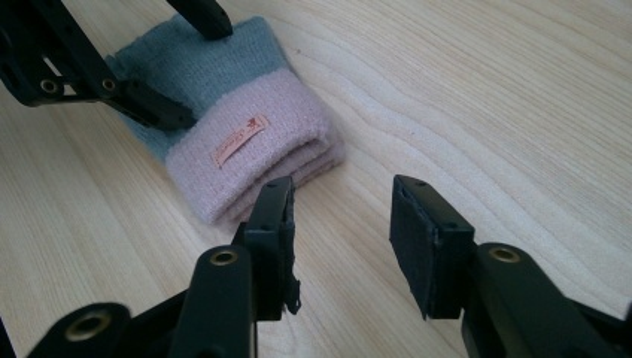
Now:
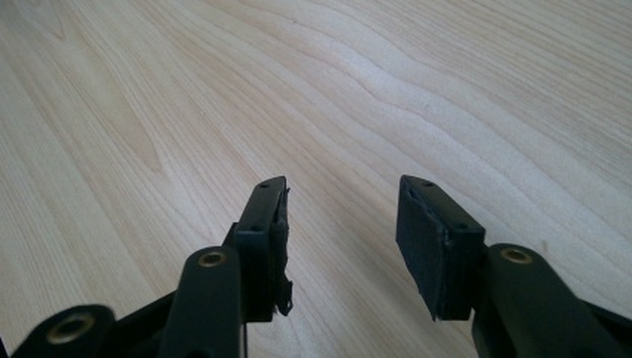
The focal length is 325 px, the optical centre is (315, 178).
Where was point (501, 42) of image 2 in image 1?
[475, 82]
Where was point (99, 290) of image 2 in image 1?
[107, 287]
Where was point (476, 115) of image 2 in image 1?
[453, 143]
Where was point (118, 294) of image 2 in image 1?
[126, 293]
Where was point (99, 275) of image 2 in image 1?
[107, 274]
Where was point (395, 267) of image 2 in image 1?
[381, 272]
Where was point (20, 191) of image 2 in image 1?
[30, 193]
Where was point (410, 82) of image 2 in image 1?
[398, 112]
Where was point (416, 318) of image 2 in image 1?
[398, 316]
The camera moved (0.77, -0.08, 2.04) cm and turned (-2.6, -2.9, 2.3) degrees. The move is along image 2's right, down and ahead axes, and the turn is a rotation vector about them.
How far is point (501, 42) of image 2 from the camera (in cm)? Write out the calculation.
Match in image 1: (475, 82)
Lens distortion: small
With the camera's turn undone = (475, 82) rotated by (2.6, 2.9, -2.3) degrees = (494, 56)
Parallax in y = 56 − 42 = 14 px
Pixels from centre = 56 − 178 = -122 px
Depth = (focal length × move down − pixels from centre × move ahead) ÷ parallax = (325 × (-0.08) − (-122) × 2.04) ÷ 14 = (-26 − (-248.88)) ÷ 14 = 222.88 ÷ 14 = 15.9 cm
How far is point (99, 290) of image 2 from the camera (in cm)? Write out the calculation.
Match in image 1: (107, 287)
Lens distortion: small
With the camera's turn undone = (107, 287) rotated by (2.6, 2.9, -2.3) degrees = (136, 275)
Parallax in x = 136 − 99 = 37 px
Pixels from centre = 136 − 315 = -179 px
Depth = (focal length × move right − pixels from centre × move ahead) ÷ parallax = (325 × 0.77 − (-179) × 2.04) ÷ 37 = (250.25 − (-365.16)) ÷ 37 = 615.41 ÷ 37 = 16.6 cm
